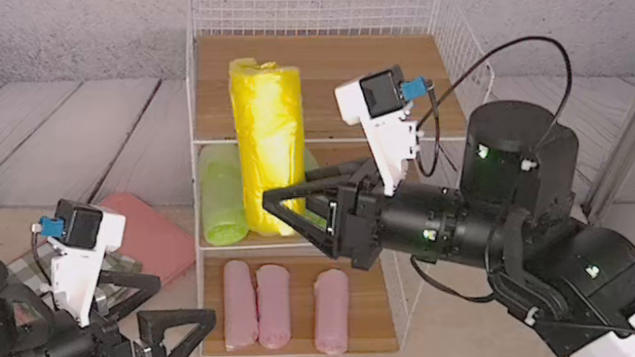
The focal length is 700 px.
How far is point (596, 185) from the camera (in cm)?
122.9
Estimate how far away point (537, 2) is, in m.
0.991
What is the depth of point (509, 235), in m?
0.480
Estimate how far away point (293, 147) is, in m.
0.573
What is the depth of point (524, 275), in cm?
47.5
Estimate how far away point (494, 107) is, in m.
0.490
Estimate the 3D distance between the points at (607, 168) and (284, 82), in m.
0.881
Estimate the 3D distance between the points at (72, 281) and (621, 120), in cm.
99.2
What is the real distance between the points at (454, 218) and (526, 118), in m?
0.091
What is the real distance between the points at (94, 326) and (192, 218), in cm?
31.5
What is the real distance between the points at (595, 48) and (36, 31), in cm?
82.6
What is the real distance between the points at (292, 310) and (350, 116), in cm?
55.3
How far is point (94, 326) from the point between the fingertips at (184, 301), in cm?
10.8
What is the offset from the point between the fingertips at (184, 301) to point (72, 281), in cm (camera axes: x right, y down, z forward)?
-8.2, -2.0, -8.0
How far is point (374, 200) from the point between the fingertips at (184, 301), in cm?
19.6
